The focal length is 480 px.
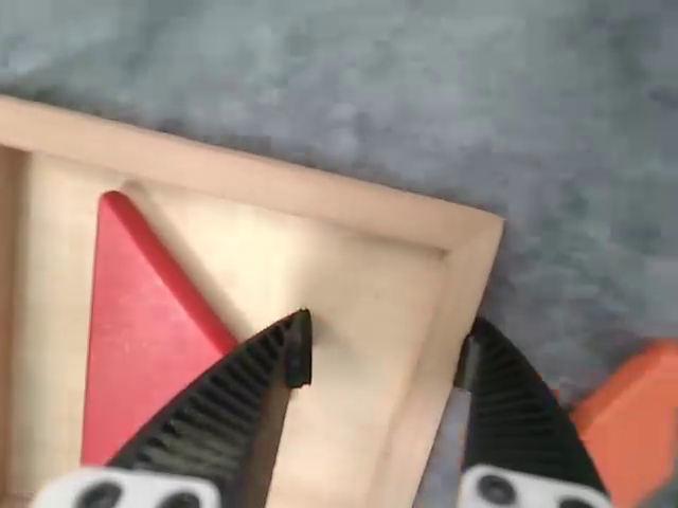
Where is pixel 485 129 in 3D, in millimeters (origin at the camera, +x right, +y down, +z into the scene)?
(40, -31, 126)

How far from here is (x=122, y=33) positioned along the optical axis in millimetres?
147

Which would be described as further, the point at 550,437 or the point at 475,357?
the point at 475,357

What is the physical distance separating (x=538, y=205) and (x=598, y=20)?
4.6cm

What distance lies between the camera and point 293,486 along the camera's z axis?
6.32 inches

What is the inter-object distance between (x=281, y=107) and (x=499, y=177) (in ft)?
0.20

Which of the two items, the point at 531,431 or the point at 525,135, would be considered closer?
the point at 531,431

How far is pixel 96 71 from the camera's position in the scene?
156mm

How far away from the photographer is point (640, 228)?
12.7cm

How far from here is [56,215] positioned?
0.15m

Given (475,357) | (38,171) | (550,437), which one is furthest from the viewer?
(38,171)

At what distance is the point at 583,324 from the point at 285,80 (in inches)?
4.21

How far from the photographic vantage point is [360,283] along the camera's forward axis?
0.14m

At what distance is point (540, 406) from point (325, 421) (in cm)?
7.6

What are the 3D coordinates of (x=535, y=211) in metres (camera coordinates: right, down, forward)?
(0.054, -0.010, 0.130)

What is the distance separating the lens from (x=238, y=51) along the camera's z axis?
0.427 feet

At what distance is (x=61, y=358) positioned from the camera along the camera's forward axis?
174mm

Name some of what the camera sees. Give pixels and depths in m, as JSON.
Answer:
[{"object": "red triangle", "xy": [138, 339], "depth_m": 0.157}]
